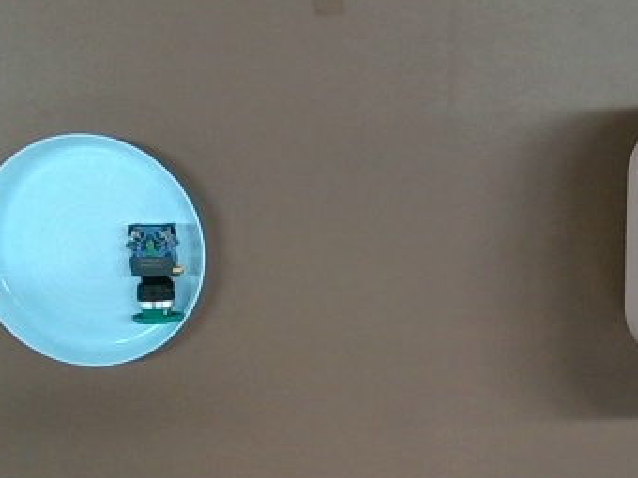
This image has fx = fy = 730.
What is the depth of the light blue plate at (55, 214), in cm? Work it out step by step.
Real size ~ 18.4 cm
Edge pixels: (87, 134), (87, 364)
Size in the image = 364 - 134 = 230 px
Distance from the camera = focal length * real size / size in the image = 730 * 18.4 / 230 = 58.4 cm
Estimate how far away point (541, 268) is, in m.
0.590
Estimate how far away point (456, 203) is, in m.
0.579
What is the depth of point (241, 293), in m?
0.596
